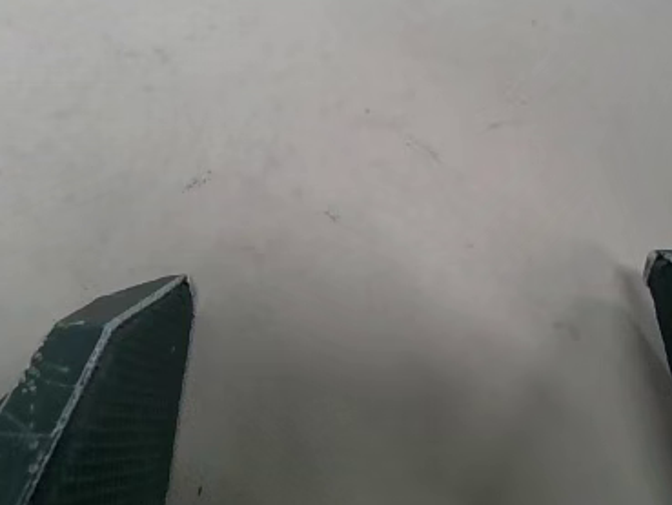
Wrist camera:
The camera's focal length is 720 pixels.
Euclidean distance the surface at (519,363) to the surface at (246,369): 4 cm
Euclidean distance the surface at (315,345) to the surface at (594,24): 8 cm
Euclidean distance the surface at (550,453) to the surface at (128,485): 5 cm
